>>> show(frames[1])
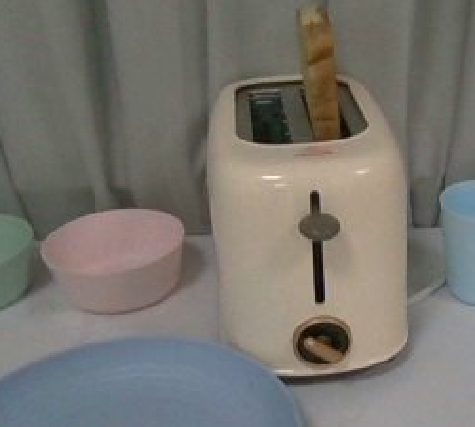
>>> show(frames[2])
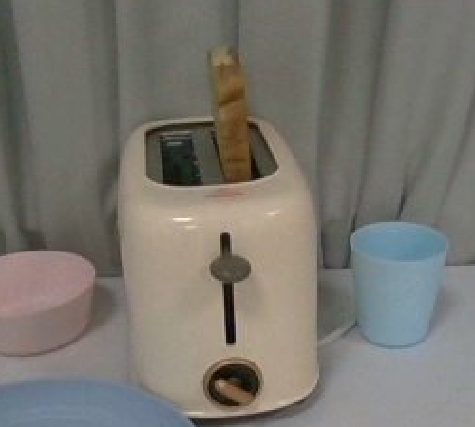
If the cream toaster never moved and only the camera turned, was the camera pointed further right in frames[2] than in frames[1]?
yes
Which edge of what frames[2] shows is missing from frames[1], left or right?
right
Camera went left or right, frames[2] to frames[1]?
left
